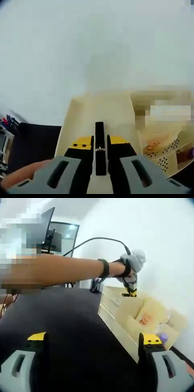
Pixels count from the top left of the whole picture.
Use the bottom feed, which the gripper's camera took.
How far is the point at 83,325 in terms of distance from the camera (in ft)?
1.054

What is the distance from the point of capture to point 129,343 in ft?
0.723

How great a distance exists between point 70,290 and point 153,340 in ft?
2.339

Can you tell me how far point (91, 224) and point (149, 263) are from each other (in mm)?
1339

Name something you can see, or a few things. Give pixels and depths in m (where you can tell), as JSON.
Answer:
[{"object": "black table", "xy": [67, 331], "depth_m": 0.266}, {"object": "dark monitor", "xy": [59, 236], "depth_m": 1.077}, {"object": "cable", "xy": [96, 238]}]

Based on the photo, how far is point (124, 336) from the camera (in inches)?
9.72

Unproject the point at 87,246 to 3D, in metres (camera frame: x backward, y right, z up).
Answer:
(-1.200, -0.140, 0.773)

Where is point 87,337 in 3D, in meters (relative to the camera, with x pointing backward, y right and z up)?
(-0.262, -0.031, -0.143)

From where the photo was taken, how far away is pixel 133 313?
327 millimetres

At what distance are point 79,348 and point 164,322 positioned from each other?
0.294 metres

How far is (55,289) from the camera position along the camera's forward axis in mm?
645

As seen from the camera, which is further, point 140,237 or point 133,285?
point 140,237

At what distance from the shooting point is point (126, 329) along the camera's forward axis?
30.9cm

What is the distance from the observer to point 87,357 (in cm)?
18.6

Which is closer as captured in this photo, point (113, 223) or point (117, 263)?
point (117, 263)

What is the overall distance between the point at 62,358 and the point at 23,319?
223mm

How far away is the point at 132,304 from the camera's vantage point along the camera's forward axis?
1.002 ft

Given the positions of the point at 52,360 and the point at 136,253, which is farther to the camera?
the point at 136,253
